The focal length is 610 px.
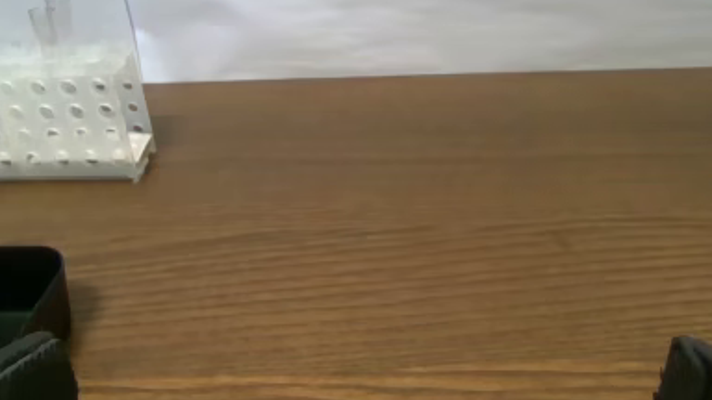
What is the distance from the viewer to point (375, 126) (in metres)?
0.529

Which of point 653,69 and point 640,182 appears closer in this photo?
point 640,182

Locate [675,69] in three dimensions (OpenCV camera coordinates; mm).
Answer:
(329, -135, 611)

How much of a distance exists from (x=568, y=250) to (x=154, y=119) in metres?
0.376

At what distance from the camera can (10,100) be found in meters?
0.431

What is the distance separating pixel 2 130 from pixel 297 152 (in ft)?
0.713

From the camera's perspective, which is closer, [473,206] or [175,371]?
[175,371]

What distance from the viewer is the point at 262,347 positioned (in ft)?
1.065

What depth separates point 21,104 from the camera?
1.420ft

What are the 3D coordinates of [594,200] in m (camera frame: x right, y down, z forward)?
(0.169, 0.000, 0.426)

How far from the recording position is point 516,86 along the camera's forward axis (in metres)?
0.590

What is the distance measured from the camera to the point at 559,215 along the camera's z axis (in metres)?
0.413

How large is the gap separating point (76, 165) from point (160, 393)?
0.759 feet

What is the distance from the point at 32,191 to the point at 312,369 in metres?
0.285

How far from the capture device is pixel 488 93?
0.580 metres

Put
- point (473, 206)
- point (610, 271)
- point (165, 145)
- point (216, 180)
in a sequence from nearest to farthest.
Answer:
point (610, 271) < point (473, 206) < point (216, 180) < point (165, 145)

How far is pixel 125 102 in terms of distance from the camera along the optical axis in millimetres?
439

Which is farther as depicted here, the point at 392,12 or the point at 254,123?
the point at 392,12

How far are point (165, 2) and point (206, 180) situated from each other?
22.0 cm

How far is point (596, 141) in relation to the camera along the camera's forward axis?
496mm

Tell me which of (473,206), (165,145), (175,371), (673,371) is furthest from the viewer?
(165,145)

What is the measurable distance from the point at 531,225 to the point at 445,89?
222mm

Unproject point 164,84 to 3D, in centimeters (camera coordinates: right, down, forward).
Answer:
(-19.5, -11.8, 61.6)
